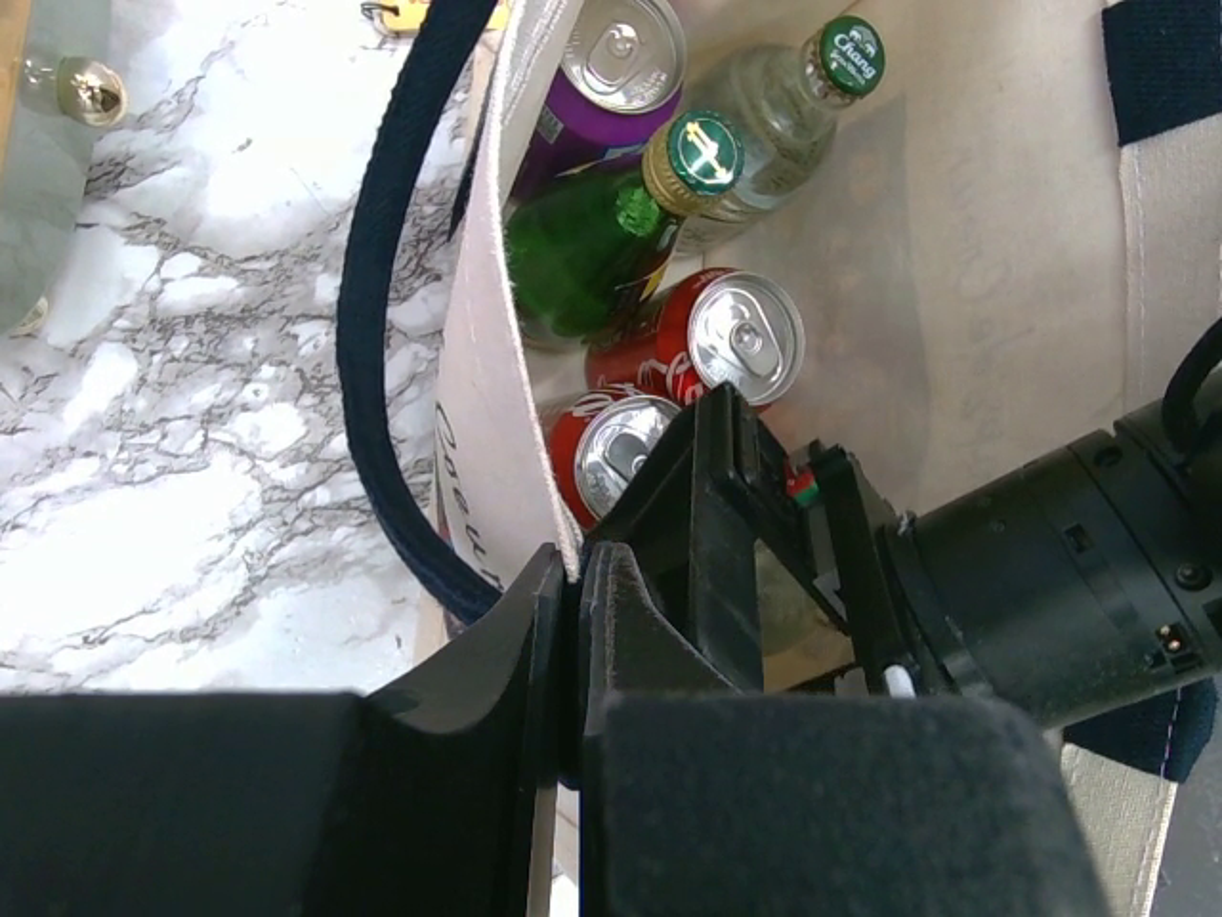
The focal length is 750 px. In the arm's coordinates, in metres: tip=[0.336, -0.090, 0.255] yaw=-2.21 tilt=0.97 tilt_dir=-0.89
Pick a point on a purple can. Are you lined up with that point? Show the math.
Purple can: pixel (613, 94)
Going straight down, the gripper lands at: (438, 530)
Error right in the picture ~ 0.050 m
Error up in the picture ~ 0.168 m
Picture right, in the arm's axes = (cos(yaw), sin(yaw)) = (cos(-2.21), sin(-2.21)) = (-0.597, -0.803)
Picture up, in the arm's axes = (-sin(yaw), cos(yaw)) = (0.803, -0.597)
Move = error right * picture right + error up * picture up = 0.050 * (-0.597, -0.803) + 0.168 * (0.803, -0.597) = (0.105, -0.140) m
Target = tip + move = (0.336, -0.090) + (0.105, -0.140) = (0.441, -0.230) m
Length of the move = sqrt(0.105**2 + (-0.140)**2) = 0.175 m
Lined up (within 0.02 m)? 0.175 >= 0.02, so no
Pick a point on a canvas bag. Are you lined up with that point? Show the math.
Canvas bag: pixel (1003, 277)
Going straight down, the gripper lands at: (438, 530)
Error right in the picture ~ 0.174 m
Error up in the picture ~ 0.091 m
Picture right, in the arm's axes = (cos(yaw), sin(yaw)) = (cos(-2.21), sin(-2.21)) = (-0.597, -0.803)
Picture up, in the arm's axes = (-sin(yaw), cos(yaw)) = (0.803, -0.597)
Move = error right * picture right + error up * picture up = 0.174 * (-0.597, -0.803) + 0.091 * (0.803, -0.597) = (-0.031, -0.194) m
Target = tip + move = (0.336, -0.090) + (-0.031, -0.194) = (0.305, -0.284) m
Length of the move = sqrt((-0.031)**2 + (-0.194)**2) = 0.196 m
Lined up (within 0.02 m)? 0.196 >= 0.02, so no
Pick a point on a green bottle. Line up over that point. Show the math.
Green bottle: pixel (592, 243)
Going straight down, the gripper lands at: (438, 530)
Error right in the picture ~ 0.037 m
Error up in the picture ~ 0.104 m
Picture right, in the arm's axes = (cos(yaw), sin(yaw)) = (cos(-2.21), sin(-2.21)) = (-0.597, -0.803)
Picture up, in the arm's axes = (-sin(yaw), cos(yaw)) = (0.803, -0.597)
Move = error right * picture right + error up * picture up = 0.037 * (-0.597, -0.803) + 0.104 * (0.803, -0.597) = (0.061, -0.092) m
Target = tip + move = (0.336, -0.090) + (0.061, -0.092) = (0.397, -0.182) m
Length of the move = sqrt(0.061**2 + (-0.092)**2) = 0.110 m
Lined up already (within 0.02 m)? 0.110 >= 0.02, so no
